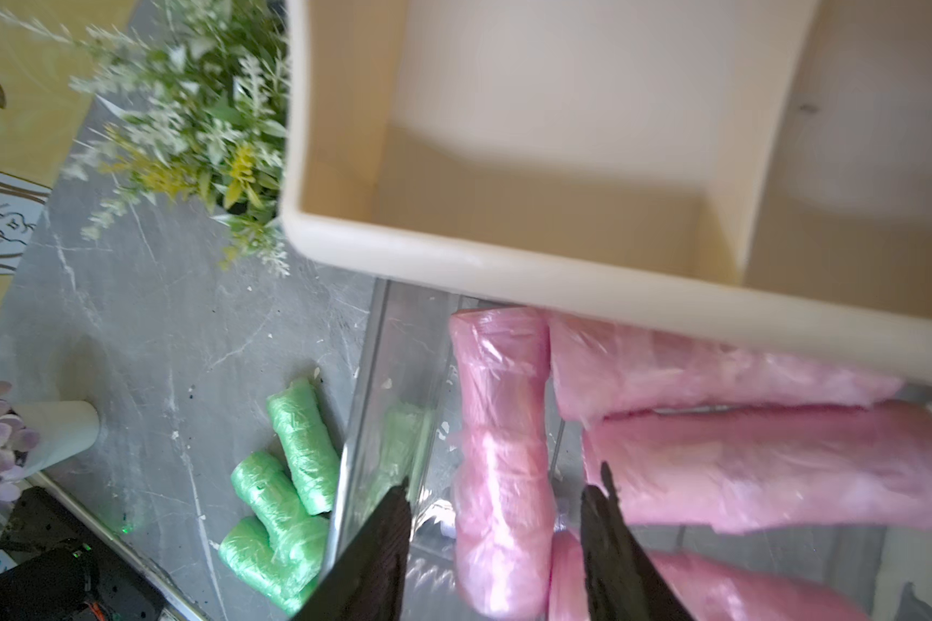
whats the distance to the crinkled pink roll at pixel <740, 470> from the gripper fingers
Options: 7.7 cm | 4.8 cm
7.7 cm
